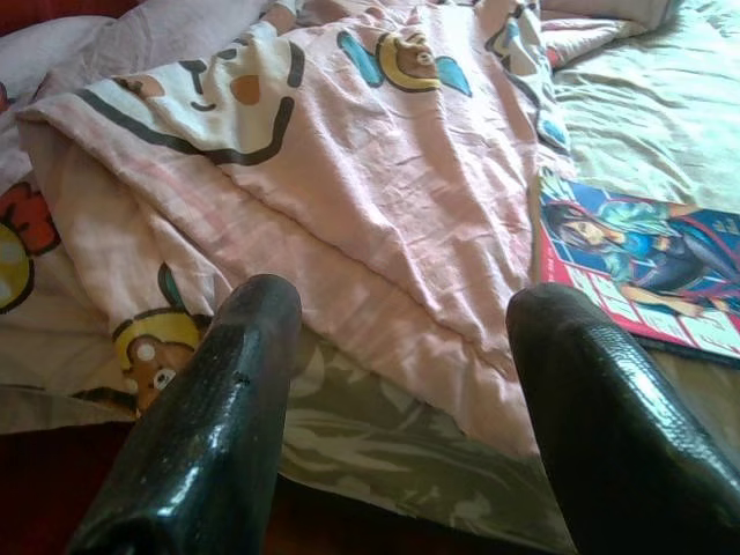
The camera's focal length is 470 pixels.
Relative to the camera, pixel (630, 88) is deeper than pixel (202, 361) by 50.1 centimetres.
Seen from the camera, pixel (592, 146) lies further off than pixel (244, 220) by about 16.2 centimetres.
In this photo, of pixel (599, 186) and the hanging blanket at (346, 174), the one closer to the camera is the hanging blanket at (346, 174).
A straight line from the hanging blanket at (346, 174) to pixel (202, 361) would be 27.4 centimetres long.
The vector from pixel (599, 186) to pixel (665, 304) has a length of 14.2 centimetres.
